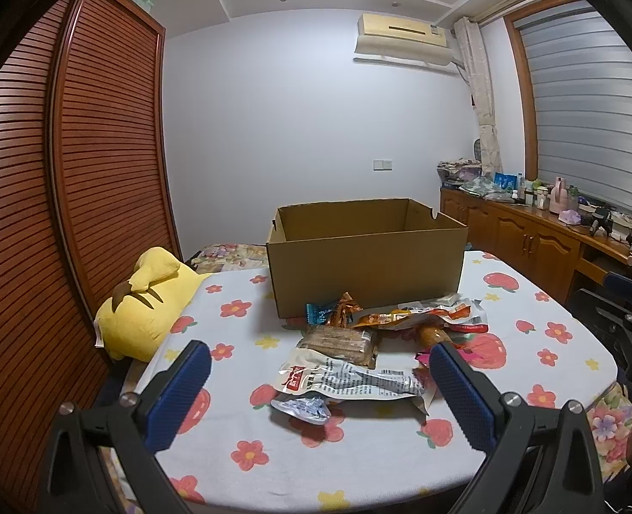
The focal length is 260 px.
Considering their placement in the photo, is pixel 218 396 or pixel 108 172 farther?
pixel 108 172

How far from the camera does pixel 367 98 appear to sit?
6.272 feet

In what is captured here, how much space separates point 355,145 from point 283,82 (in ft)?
2.698

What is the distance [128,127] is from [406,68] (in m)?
2.209

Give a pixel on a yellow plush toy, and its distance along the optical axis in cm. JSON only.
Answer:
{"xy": [144, 308], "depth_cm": 53.1}

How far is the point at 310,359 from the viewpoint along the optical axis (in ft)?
0.920

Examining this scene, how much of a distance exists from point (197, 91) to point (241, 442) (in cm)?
242.6

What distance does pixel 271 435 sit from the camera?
0.205 meters

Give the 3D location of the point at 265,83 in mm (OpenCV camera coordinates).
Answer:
(-421, -1442, 1800)

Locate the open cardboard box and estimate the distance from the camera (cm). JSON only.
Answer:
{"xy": [366, 265], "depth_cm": 36.0}

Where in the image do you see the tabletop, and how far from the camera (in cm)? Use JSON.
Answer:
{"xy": [536, 325], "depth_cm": 28.9}

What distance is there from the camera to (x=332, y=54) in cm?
174.1

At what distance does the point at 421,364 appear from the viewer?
0.274m

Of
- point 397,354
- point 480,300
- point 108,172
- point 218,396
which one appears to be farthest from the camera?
point 108,172

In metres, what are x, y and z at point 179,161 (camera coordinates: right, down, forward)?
(-1.202, -0.845, 1.973)

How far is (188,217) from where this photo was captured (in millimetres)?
2164

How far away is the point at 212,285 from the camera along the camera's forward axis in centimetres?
50.8

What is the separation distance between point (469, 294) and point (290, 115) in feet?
6.635

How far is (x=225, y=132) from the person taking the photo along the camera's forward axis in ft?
6.318

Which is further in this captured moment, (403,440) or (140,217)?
(140,217)
